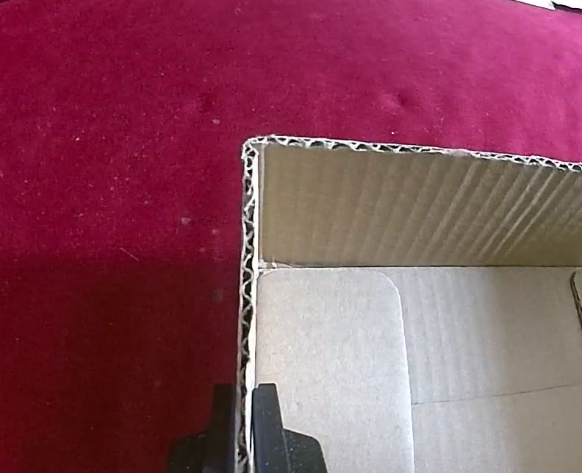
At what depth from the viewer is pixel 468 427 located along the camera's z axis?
0.480 ft

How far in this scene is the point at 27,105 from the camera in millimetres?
233

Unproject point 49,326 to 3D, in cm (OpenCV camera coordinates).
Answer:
(-9.6, 3.5, 15.8)

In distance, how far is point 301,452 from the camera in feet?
0.291

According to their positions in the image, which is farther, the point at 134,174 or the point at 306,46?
the point at 306,46

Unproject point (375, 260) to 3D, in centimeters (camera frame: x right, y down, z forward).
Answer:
(3.3, 0.9, 17.5)

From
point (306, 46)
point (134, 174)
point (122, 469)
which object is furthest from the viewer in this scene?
point (306, 46)

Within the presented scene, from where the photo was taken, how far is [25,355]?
0.495 feet

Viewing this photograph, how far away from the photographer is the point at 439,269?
179 millimetres

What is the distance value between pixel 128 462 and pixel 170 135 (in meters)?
0.154

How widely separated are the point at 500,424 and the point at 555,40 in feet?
1.066

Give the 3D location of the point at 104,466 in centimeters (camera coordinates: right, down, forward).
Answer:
(-6.3, 8.0, 13.1)

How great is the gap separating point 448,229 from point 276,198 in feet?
0.219

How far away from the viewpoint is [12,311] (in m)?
0.160

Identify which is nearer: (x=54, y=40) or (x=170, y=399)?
(x=170, y=399)

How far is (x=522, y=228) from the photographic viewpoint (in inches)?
6.45

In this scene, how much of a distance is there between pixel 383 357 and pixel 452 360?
28mm

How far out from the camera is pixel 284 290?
6.75 inches

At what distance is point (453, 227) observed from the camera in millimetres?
163

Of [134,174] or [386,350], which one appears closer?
[386,350]

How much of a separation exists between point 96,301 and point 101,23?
22.7 centimetres

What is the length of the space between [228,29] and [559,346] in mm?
263

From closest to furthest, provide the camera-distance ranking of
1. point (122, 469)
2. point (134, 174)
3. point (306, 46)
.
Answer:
point (122, 469) → point (134, 174) → point (306, 46)
